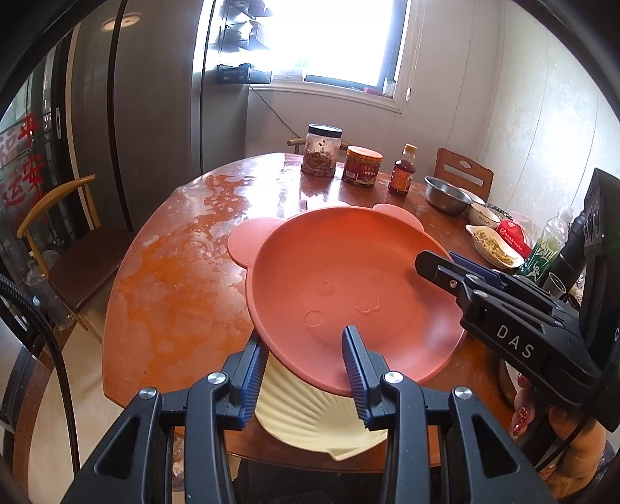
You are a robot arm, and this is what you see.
### Compared with the surface at (x=188, y=368), is the surface at (x=402, y=147) farther from the camera? Yes or no?
Yes

### Distance from camera to the surface at (x=415, y=329) minus distance to the surface at (x=181, y=418): what is it? (in mm) Leave out the unit.
83

### The surface at (x=275, y=444) is how far from the camera? (in mm) Leave out the unit.
161

